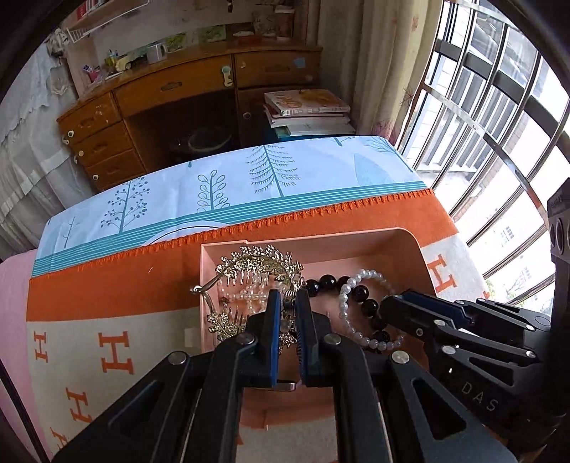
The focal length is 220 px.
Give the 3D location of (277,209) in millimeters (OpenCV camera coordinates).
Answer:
(-7, -35, 239)

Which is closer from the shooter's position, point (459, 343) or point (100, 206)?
point (459, 343)

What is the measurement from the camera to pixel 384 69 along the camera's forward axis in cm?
37.5

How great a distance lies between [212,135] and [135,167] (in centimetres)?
44.6

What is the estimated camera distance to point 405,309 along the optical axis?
119 mm

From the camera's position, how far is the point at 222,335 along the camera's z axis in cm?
13.8

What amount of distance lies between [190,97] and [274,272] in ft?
2.947

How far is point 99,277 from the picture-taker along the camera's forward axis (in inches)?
7.37

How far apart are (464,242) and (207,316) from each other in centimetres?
30.9

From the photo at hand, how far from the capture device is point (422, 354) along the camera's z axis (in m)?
0.141

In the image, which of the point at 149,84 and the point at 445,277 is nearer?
the point at 445,277

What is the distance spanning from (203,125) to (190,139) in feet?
0.327

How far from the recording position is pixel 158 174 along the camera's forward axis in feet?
0.894

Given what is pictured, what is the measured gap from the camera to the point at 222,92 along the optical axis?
0.747 meters

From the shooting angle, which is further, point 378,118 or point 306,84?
point 306,84

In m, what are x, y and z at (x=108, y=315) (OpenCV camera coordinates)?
(-0.185, 0.078, 0.167)

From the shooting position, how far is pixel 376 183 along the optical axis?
267mm

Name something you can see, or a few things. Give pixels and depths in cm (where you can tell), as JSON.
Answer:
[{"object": "wooden desk", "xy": [185, 89], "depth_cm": 63.2}, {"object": "pink box", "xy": [399, 238], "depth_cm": 17.7}, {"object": "light blue tree-print sheet", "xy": [271, 175], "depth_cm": 26.7}, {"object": "gold hair comb", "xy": [260, 265], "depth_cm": 13.8}, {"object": "white pearl bracelet", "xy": [367, 276]}, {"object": "black bead bracelet", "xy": [360, 293]}]
